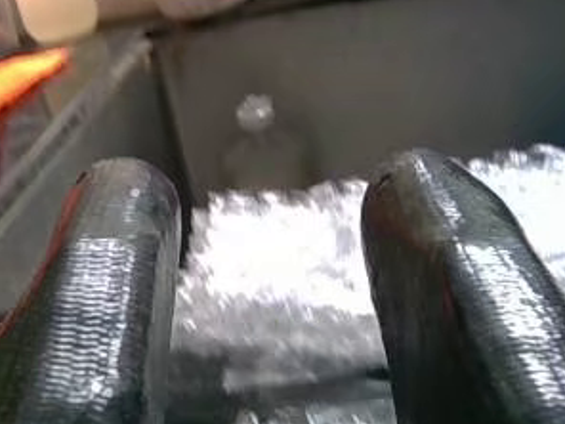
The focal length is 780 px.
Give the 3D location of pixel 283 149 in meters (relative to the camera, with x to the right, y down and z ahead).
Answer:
(0.000, -0.051, 0.609)

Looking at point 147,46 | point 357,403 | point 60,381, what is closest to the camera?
point 60,381

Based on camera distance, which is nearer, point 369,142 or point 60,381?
point 60,381

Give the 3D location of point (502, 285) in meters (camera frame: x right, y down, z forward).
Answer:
(0.020, 0.006, 0.070)

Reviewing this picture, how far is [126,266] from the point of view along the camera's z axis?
0.234 feet

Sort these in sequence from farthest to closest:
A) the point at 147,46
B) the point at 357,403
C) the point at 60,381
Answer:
the point at 147,46
the point at 357,403
the point at 60,381

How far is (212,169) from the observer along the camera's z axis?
665mm

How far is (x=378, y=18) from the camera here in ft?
1.97

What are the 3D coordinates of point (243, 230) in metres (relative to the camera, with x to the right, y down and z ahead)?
(-0.011, 0.005, 0.215)

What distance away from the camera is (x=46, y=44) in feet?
2.08

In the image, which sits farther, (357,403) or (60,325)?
(357,403)

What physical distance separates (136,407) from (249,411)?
0.374 ft

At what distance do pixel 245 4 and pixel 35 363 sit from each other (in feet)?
1.95

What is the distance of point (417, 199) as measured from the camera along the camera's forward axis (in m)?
0.09

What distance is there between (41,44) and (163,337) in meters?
0.62

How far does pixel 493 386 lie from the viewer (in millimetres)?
64

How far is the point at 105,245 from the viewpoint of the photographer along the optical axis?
2.89 inches

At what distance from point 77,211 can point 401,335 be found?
0.126ft

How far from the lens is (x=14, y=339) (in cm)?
6.4

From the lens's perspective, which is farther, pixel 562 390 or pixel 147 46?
pixel 147 46

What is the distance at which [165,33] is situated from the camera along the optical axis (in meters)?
0.62

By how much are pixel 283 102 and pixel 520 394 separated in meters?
0.58

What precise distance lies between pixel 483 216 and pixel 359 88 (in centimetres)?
55.8
